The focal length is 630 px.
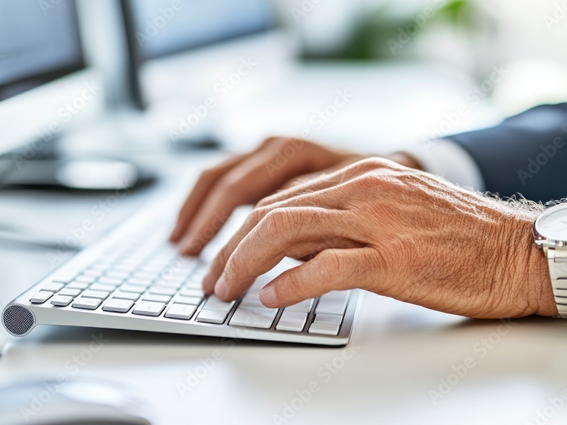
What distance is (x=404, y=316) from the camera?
543 mm

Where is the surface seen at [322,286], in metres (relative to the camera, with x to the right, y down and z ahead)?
(0.03, 0.06, 0.49)

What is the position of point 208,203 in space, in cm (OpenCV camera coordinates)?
(-9, -1, 76)

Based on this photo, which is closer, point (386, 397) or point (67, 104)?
point (386, 397)

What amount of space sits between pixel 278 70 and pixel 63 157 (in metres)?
0.67

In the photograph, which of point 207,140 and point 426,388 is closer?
point 426,388

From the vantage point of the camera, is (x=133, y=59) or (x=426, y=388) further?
(x=133, y=59)

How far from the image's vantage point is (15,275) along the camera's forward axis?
0.63 metres

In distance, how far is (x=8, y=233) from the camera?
76cm

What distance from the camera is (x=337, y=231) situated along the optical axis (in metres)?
0.51

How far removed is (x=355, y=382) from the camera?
429 millimetres

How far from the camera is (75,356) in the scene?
1.54 ft

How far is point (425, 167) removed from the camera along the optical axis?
2.55 feet

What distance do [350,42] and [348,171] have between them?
1689mm

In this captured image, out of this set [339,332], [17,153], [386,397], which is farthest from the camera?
[17,153]

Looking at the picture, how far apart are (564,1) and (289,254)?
78.3 inches

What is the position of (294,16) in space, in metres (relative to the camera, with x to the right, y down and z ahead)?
(0.04, -0.70, 2.23)

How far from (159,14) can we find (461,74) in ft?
3.59

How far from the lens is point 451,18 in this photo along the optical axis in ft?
6.82

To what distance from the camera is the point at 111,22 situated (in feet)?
3.35

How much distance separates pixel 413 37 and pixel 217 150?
1.25 m

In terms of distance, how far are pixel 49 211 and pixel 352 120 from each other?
27.2 inches

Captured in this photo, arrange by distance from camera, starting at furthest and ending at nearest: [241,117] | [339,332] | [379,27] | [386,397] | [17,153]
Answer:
[379,27] > [241,117] > [17,153] > [339,332] > [386,397]
